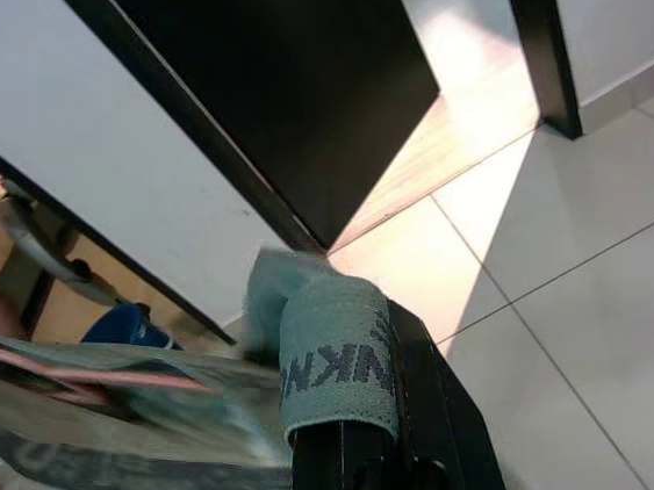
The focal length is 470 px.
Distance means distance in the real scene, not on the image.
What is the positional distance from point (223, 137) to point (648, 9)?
36.77 inches

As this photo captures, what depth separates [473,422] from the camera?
0.068 m

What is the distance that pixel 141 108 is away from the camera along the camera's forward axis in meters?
0.938

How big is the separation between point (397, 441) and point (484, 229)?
43.85 inches

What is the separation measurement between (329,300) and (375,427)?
0.024 metres

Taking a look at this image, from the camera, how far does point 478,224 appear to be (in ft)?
3.714

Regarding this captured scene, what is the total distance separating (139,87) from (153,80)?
31 millimetres

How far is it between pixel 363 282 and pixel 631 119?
1241mm

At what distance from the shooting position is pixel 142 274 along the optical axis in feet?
3.809

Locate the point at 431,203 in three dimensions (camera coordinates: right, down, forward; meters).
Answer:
(0.282, -0.111, 1.258)

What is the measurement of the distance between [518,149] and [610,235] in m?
0.360

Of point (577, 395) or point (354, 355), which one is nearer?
point (354, 355)

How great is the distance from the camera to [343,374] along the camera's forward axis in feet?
0.228

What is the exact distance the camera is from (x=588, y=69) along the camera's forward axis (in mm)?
1025

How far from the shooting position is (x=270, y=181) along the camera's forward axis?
1177 millimetres

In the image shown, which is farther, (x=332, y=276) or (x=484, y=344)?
(x=484, y=344)

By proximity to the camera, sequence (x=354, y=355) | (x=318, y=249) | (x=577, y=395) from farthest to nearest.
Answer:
(x=318, y=249), (x=577, y=395), (x=354, y=355)

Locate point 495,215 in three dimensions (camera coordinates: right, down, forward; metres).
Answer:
(0.406, -0.071, 1.120)

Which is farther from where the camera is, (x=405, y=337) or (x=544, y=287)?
(x=544, y=287)

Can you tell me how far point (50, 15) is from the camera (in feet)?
2.704

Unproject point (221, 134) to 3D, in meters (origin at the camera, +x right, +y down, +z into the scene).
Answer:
(-0.236, -0.248, 1.055)

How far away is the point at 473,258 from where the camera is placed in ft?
3.562

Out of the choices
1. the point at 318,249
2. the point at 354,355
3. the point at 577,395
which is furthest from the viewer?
the point at 318,249
